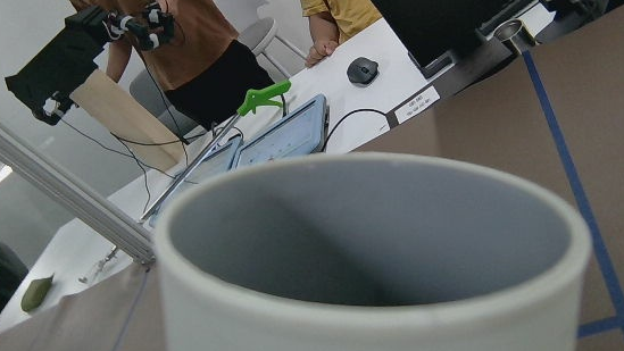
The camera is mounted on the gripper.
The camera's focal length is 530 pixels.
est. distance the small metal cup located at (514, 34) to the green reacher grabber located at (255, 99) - 0.75 metres
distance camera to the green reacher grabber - 1.43 metres
